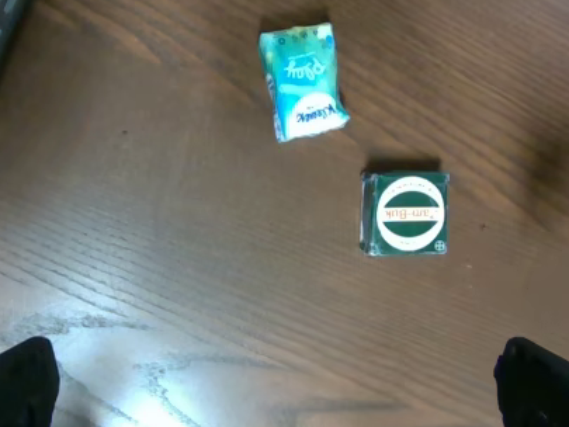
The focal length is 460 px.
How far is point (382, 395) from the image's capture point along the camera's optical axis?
1.256 feet

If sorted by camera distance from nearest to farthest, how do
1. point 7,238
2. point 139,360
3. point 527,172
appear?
point 7,238 → point 139,360 → point 527,172

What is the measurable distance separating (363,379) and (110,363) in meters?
0.20

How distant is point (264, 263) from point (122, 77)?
17.2cm

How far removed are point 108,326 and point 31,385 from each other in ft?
0.86

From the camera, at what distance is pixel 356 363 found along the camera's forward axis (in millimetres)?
376

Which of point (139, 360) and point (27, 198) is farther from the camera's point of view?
point (139, 360)

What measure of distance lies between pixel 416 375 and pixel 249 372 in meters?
0.14

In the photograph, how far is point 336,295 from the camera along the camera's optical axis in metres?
0.37

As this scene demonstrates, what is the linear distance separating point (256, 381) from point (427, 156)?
22.6cm

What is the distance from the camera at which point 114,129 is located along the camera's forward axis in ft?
1.06

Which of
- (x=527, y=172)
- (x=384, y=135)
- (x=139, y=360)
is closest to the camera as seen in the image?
(x=139, y=360)

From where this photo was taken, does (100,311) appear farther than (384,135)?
No

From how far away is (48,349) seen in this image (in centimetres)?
9.4

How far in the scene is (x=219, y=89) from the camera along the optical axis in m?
0.34

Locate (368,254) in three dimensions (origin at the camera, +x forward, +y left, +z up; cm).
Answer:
(37.0, -6.7, -3.3)

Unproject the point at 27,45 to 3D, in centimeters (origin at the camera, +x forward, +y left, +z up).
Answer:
(30.7, 17.8, 11.6)

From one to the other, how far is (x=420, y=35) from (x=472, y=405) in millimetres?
315

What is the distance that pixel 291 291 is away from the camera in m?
0.36

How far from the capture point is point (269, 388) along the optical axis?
0.36 metres

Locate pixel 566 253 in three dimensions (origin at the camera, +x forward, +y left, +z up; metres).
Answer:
(0.408, -0.250, -0.035)

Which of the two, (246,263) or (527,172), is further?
(527,172)

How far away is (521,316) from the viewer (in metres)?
0.40
